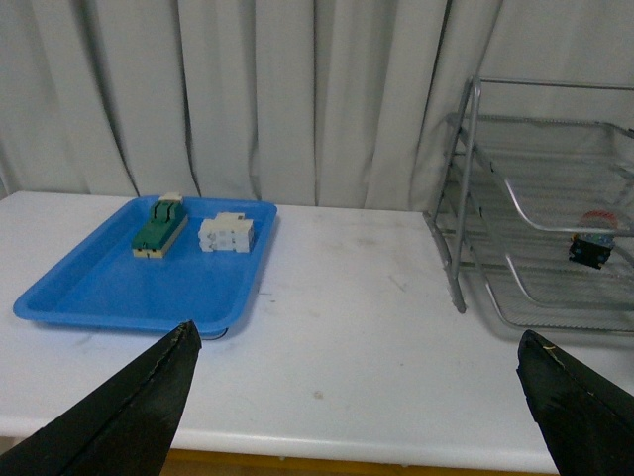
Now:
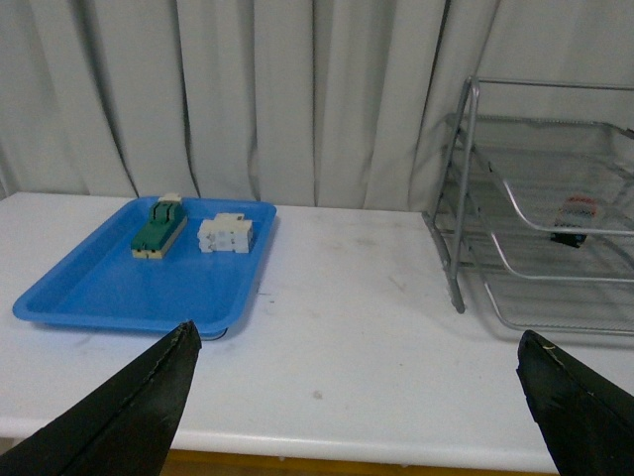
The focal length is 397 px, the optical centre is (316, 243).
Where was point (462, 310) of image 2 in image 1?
[463, 310]
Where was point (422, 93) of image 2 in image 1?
[423, 93]
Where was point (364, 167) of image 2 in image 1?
[365, 166]
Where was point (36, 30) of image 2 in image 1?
[37, 29]
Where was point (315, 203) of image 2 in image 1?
[316, 203]
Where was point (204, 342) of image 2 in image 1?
[204, 342]
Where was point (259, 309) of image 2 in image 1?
[259, 309]
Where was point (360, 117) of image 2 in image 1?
[361, 117]
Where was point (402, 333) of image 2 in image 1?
[403, 333]
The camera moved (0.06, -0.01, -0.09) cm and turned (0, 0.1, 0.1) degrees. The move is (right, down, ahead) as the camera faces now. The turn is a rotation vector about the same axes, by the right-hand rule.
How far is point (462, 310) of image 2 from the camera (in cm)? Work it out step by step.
Same point in image 1: (463, 310)
Lens distortion: small
With the camera's turn undone = (463, 310) rotated by (0, -0.1, -0.1) degrees = (462, 310)
Parallax in x = 462 − 462 = 0 px, too small to triangulate
Estimated depth ≈ 50.7 cm
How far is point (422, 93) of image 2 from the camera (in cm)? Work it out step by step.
Same point in image 1: (423, 93)
Lens distortion: small
With the camera's turn undone = (423, 93) rotated by (0, -0.1, -0.1) degrees = (422, 93)
Parallax in x = 422 − 422 = 0 px, too small to triangulate
Estimated depth ≈ 62.2 cm
